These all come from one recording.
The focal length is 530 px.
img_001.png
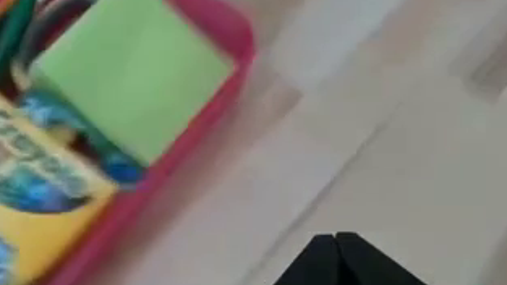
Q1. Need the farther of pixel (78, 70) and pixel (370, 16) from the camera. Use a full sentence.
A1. Out of pixel (78, 70) and pixel (370, 16), the one further from the camera is pixel (370, 16).

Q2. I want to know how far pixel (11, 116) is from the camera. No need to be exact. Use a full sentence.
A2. Pixel (11, 116) is at a depth of 23 centimetres.

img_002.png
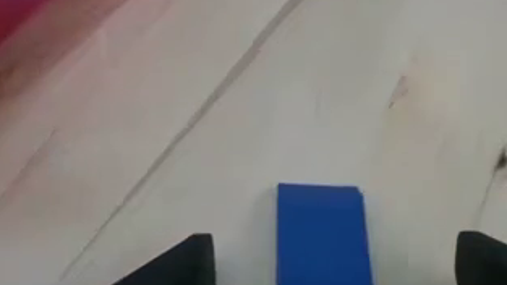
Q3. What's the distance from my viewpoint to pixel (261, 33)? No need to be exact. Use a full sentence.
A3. The camera depth at pixel (261, 33) is 16 centimetres.

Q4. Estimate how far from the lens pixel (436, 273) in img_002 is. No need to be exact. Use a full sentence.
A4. The camera's distance to pixel (436, 273) in img_002 comes out to 11 centimetres.

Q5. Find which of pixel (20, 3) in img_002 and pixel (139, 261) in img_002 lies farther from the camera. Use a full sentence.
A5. Between pixel (20, 3) in img_002 and pixel (139, 261) in img_002, the greater distance from the camera belongs to pixel (20, 3) in img_002.

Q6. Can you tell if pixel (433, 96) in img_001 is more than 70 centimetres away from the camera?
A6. No.

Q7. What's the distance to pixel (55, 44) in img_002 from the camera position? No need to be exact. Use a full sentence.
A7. The photo places pixel (55, 44) in img_002 at a depth of 15 centimetres.

